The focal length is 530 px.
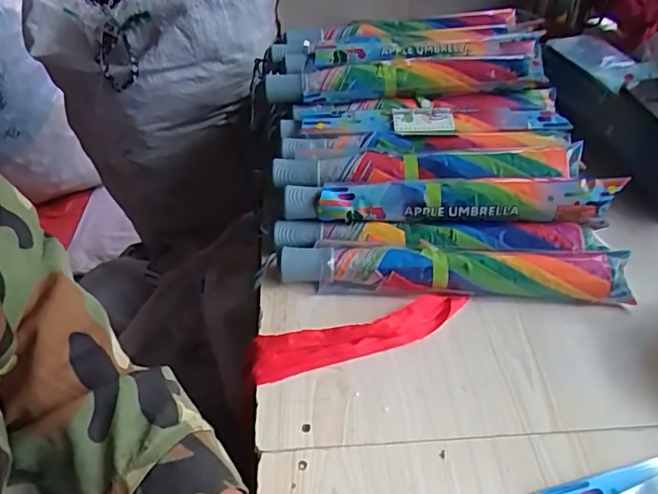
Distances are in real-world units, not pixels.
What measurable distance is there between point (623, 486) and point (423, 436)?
0.157 meters

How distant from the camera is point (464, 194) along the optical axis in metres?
0.561

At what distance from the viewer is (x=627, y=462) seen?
1.408 ft

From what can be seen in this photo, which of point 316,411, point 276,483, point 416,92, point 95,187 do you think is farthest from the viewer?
point 95,187

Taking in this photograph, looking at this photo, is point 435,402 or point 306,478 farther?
point 435,402

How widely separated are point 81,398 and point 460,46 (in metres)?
0.629

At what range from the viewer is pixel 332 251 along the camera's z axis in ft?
1.836

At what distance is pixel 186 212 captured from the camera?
3.264 ft

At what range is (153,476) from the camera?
1.038 feet

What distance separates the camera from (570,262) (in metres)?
0.543

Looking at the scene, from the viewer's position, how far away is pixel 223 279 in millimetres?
925

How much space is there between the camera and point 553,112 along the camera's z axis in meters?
0.677

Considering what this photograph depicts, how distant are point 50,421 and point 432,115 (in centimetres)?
53.0

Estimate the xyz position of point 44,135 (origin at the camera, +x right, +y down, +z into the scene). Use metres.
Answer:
(-0.830, -0.324, 1.548)

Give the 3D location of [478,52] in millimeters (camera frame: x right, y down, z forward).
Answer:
(201, -261, 712)

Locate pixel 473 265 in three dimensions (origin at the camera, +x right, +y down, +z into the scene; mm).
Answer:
(146, 18, 538)

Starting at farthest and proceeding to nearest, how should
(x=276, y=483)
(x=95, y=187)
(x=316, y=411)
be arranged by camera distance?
(x=95, y=187)
(x=316, y=411)
(x=276, y=483)

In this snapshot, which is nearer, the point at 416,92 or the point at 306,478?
the point at 306,478

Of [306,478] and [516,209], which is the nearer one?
[306,478]

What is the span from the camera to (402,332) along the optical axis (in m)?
0.505

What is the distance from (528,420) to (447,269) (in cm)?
16.0

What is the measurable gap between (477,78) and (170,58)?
1.525ft

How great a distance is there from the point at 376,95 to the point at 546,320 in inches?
13.74
